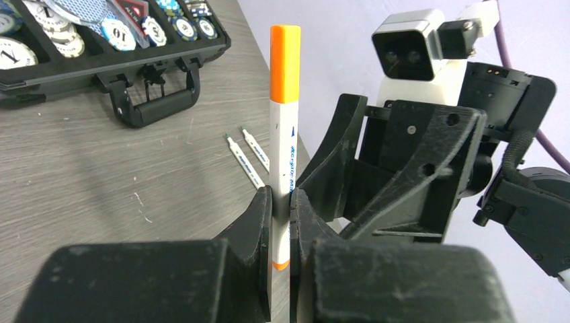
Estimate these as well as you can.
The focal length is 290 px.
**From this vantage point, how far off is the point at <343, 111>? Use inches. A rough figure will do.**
The distance from the camera to the point at <343, 111> is 9 in.

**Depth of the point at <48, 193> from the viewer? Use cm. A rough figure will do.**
The point at <48, 193> lies at roughly 27 cm from the camera.

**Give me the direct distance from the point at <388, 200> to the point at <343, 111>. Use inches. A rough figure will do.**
A straight line from the point at <388, 200> to the point at <343, 111> would be 3 in long.

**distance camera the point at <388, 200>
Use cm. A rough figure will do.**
In camera coordinates, the point at <388, 200> has a depth of 16 cm.

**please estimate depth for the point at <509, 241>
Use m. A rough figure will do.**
Looking through the camera, the point at <509, 241> is about 0.51 m away.

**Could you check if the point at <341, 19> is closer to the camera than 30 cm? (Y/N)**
N.

